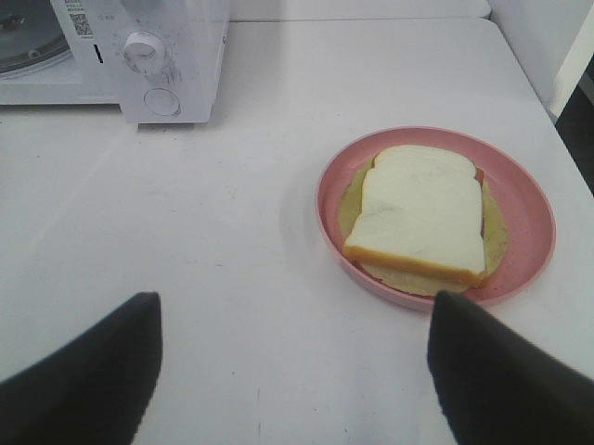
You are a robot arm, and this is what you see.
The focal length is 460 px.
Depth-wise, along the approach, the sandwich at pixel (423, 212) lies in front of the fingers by 0.26 m.
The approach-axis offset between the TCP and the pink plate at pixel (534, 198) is 0.30 m.
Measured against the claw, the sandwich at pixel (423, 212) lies right.
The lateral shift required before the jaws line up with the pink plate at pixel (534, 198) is 0.23 m right.
